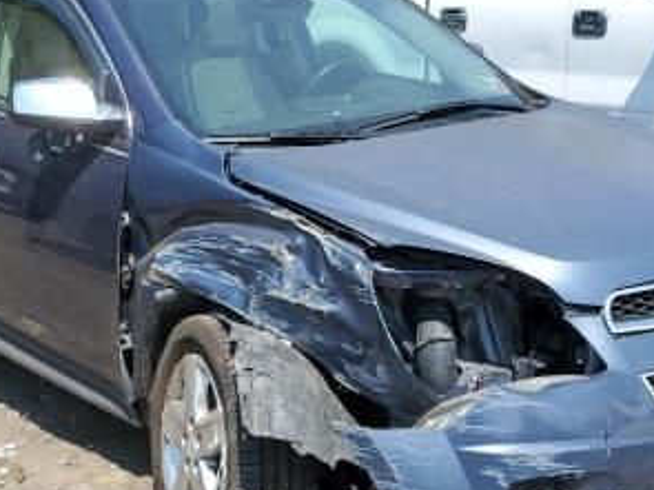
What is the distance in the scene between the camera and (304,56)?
4518 millimetres

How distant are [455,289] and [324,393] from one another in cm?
44

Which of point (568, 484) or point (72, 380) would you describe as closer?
point (568, 484)

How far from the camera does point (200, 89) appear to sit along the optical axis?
13.8 feet

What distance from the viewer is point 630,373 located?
3.19 metres

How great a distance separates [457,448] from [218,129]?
1469 millimetres

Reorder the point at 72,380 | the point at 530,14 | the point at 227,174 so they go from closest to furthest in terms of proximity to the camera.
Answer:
the point at 227,174 < the point at 72,380 < the point at 530,14

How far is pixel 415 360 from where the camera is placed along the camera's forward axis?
10.8 feet

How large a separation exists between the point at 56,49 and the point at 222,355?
156cm

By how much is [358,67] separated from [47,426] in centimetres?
195

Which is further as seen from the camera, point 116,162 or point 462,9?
point 462,9

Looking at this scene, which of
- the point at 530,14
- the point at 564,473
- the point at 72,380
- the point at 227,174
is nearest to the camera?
the point at 564,473

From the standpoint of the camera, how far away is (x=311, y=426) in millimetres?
3279

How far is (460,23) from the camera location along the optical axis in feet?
25.9

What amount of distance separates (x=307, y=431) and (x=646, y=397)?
0.86 meters

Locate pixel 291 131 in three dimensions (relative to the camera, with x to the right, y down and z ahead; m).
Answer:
(-0.11, -0.35, 4.06)

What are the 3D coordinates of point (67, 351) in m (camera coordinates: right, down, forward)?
(-0.90, 0.37, 4.48)

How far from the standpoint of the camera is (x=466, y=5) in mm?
7874

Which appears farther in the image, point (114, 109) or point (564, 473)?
point (114, 109)

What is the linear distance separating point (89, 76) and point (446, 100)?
123cm

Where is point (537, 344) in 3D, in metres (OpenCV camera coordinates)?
(0.56, 0.26, 3.37)

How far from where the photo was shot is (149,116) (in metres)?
4.07

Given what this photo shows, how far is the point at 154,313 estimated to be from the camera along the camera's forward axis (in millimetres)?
3893
